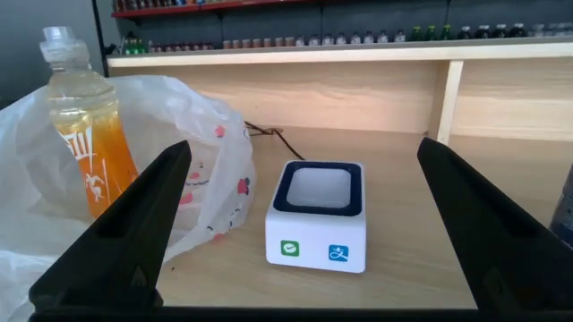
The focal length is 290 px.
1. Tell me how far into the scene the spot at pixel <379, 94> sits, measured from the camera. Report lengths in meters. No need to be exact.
0.59
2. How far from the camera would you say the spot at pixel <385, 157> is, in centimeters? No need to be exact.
51
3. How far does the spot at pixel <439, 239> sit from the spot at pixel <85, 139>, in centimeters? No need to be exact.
41
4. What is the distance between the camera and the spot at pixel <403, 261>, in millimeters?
300
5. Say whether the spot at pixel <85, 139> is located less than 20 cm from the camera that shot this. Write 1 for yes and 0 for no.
0
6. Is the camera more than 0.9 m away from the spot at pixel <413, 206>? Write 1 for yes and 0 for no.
0
